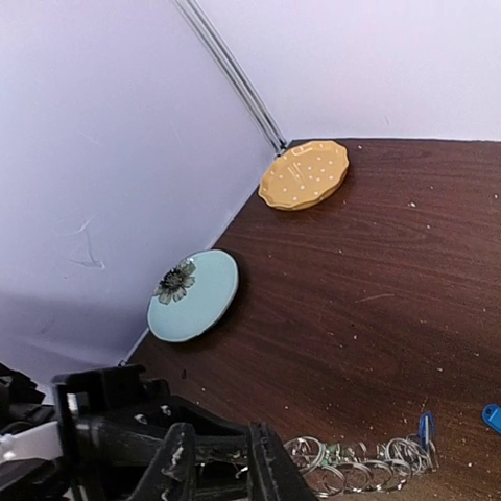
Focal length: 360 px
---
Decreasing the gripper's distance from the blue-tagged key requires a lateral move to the right.
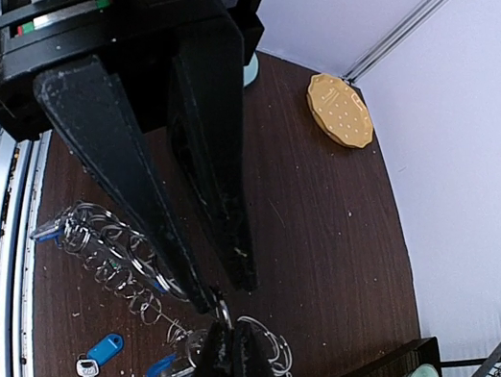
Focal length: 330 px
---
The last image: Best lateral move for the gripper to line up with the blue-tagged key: left.
